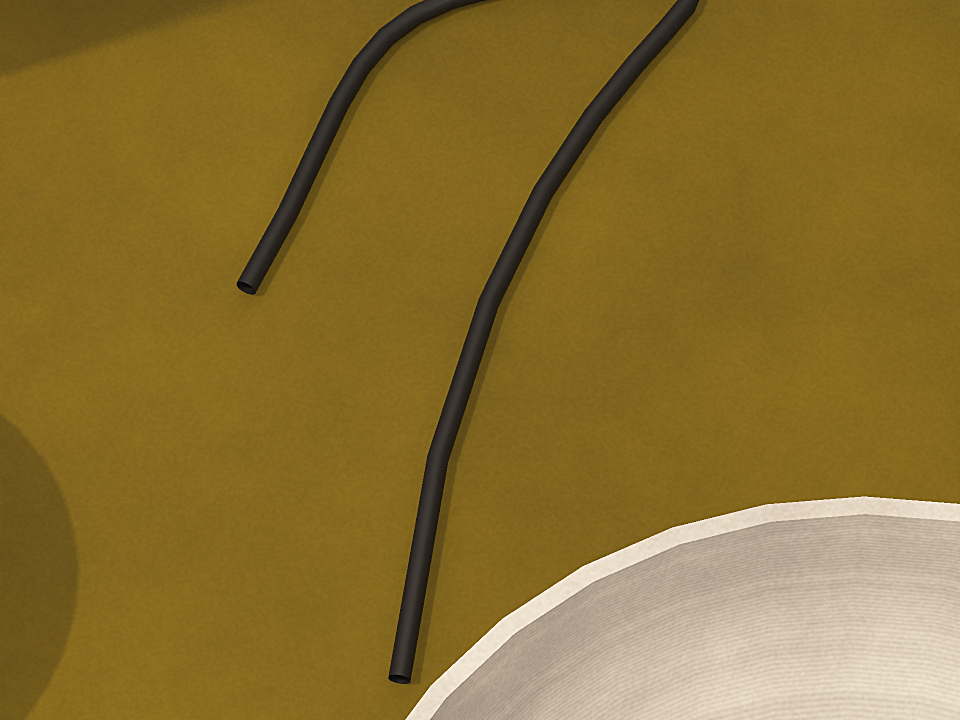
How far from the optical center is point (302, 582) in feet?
1.675

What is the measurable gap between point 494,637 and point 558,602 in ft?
0.037

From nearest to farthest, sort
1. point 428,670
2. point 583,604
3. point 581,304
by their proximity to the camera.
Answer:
point 583,604 → point 428,670 → point 581,304

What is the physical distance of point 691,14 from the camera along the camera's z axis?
566mm

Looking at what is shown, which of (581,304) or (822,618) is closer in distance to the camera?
(822,618)

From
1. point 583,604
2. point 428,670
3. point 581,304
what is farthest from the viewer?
point 581,304

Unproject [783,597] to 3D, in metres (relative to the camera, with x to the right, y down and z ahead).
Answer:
(0.048, 0.038, 0.471)

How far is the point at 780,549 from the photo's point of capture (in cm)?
46.4

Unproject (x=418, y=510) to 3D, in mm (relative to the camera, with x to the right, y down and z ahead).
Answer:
(-11, 26, 514)

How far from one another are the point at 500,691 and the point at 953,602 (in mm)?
75

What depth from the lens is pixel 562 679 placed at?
46.3 cm

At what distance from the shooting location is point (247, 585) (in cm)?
51.0

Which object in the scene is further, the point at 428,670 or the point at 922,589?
the point at 428,670

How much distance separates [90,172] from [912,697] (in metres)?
0.180

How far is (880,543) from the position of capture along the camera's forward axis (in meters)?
0.465

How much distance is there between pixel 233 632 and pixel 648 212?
11.1 cm

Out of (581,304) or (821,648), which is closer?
(821,648)

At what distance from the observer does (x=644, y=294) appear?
539mm

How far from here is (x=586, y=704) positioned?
468 millimetres

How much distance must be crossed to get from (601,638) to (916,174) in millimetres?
133

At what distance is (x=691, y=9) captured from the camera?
0.565 metres

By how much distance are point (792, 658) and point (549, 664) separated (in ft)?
0.140

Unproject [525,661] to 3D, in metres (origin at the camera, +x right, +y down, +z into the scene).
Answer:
(0.007, 0.046, 0.456)
